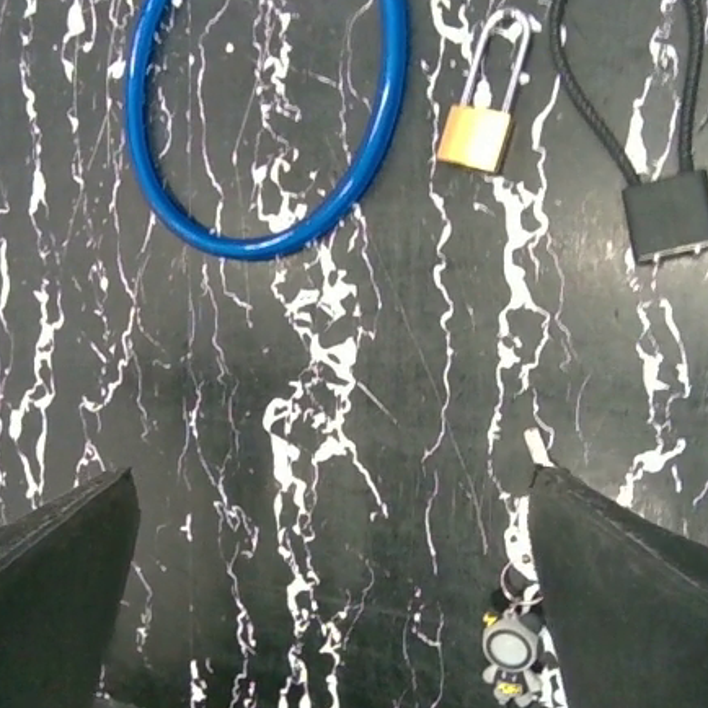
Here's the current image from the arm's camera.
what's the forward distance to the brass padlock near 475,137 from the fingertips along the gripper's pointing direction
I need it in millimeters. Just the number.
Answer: 219
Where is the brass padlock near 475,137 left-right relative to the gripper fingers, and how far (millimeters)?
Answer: right 68
